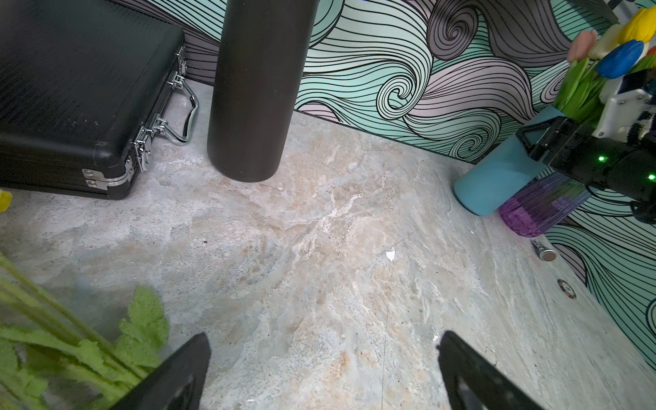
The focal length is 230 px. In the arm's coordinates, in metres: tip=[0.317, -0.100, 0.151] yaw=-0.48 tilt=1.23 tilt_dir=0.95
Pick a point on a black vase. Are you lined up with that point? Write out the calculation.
Black vase: at (267, 27)
Spot straight below the gripper: (259, 387)
Gap right in the image ≈ -0.066 m, ignoring height (the point only appears right of the landing spot because of the viewpoint)
Gap up in the image ≈ 0.222 m
Image right, in the arm's axes = (cos(yaw), sin(yaw)) = (cos(-0.48), sin(-0.48)) = (0.887, -0.462)
Image up, in the arm's axes = (-sin(yaw), cos(yaw)) = (0.462, 0.887)
Move = gap right × image right + gap up × image up = -0.066 × (0.887, -0.462) + 0.222 × (0.462, 0.887) = (0.044, 0.227) m
Target = tip + move = (0.317, -0.100) + (0.044, 0.227) = (0.361, 0.127) m
Length of the move = √(0.044² + 0.227²) = 0.231 m
Lined up (within 0.02 m)? 0.231 ≥ 0.02, so no
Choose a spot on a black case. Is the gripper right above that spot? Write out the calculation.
Black case: at (92, 60)
Spot straight below the gripper: (259, 387)
Gap right in the image ≈ -0.248 m
Gap up in the image ≈ 0.263 m
Image right, in the arm's axes = (cos(yaw), sin(yaw)) = (cos(-0.48), sin(-0.48)) = (0.887, -0.462)
Image up, in the arm's axes = (-sin(yaw), cos(yaw)) = (0.462, 0.887)
Move = gap right × image right + gap up × image up = -0.248 × (0.887, -0.462) + 0.263 × (0.462, 0.887) = (-0.098, 0.348) m
Target = tip + move = (0.317, -0.100) + (-0.098, 0.348) = (0.219, 0.248) m
Length of the move = √((-0.098)² + 0.348²) = 0.362 m
Lined up (within 0.02 m)? 0.362 ≥ 0.02, so no
